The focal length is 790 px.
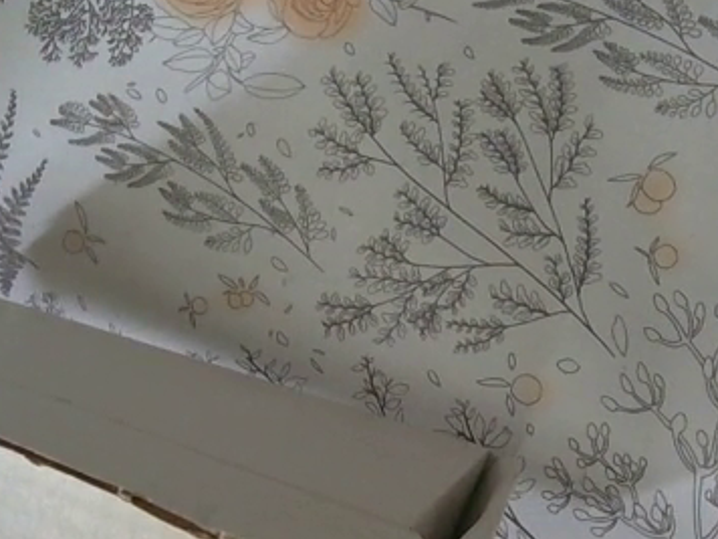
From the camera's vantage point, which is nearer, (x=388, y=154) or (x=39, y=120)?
(x=388, y=154)

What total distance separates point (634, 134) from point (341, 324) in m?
0.103

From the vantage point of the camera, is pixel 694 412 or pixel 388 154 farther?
pixel 388 154

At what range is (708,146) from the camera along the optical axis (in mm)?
221

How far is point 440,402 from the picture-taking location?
236mm

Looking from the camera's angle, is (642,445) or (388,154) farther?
(388,154)

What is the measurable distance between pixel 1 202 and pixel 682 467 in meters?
0.242

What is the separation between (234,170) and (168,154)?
25 millimetres

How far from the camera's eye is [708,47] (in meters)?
0.223

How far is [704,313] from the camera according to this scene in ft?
0.713

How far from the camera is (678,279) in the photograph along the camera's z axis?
220 millimetres

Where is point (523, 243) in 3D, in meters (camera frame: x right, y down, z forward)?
(0.049, -0.008, 0.233)

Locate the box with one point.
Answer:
[148,455]

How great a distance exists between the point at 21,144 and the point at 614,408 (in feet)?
0.715

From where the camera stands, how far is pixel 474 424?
233mm

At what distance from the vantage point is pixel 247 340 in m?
0.255

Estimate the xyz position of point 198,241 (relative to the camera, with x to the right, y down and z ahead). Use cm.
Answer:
(-5.2, -0.9, 26.2)

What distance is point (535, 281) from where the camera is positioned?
23.1 centimetres
